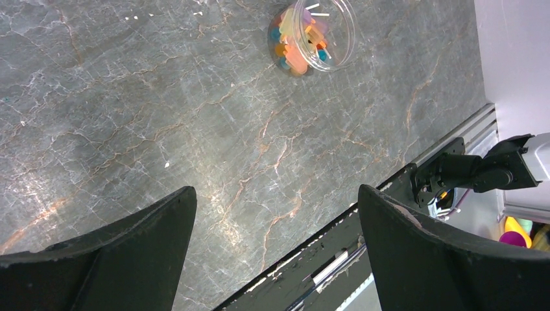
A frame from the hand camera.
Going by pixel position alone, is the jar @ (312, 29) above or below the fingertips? above
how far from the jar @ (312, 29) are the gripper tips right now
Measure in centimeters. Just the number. 24.0
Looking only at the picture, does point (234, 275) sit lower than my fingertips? yes
